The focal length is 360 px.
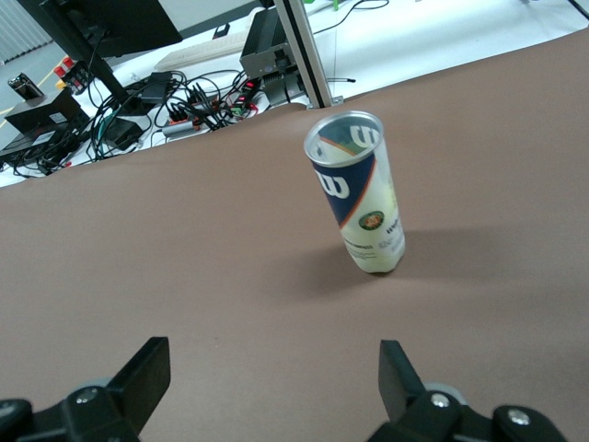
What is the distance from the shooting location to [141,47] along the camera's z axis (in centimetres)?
100.1

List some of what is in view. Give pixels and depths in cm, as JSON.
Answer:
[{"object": "can", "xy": [363, 212], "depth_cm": 37.2}]

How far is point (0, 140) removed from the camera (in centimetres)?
121.2

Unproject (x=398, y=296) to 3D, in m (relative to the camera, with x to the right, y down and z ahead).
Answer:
(0.126, 0.089, 0.445)

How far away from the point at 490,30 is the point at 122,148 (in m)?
0.936

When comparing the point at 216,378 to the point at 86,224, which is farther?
the point at 86,224

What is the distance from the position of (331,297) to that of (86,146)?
3.240 ft

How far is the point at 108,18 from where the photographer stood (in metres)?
0.948

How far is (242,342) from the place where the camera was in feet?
1.579

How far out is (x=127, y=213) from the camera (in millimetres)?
765

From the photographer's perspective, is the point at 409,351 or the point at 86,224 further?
the point at 86,224

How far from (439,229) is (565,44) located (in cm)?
43.9

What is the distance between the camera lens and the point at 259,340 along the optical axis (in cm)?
47.4

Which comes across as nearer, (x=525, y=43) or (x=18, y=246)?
(x=525, y=43)

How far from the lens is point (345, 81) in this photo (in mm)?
794

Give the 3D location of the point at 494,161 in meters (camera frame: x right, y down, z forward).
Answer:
(0.288, -0.092, 0.518)

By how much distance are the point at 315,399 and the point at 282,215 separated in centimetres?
29.5

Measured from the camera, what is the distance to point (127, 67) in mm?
1415
